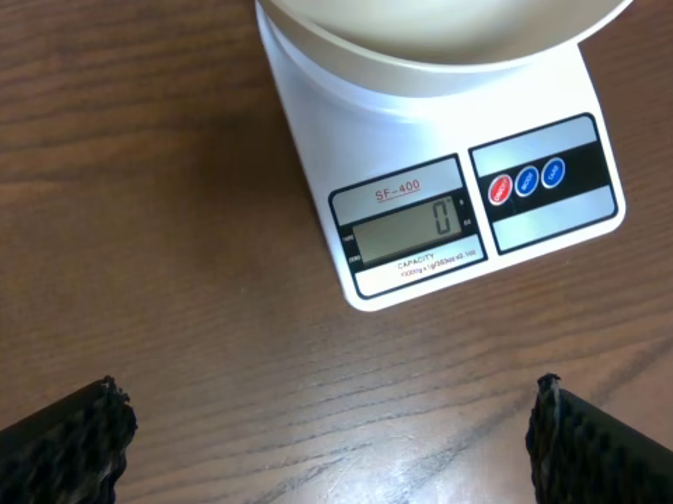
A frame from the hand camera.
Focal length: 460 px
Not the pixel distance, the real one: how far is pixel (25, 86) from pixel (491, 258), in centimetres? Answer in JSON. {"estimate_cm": 25.8}
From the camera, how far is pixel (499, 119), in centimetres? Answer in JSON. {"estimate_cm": 22.5}
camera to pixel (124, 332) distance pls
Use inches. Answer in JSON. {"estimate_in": 9.1}
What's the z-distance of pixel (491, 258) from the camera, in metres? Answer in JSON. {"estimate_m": 0.227}
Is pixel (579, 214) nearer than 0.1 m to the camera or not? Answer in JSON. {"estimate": false}
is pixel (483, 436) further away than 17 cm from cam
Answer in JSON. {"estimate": true}
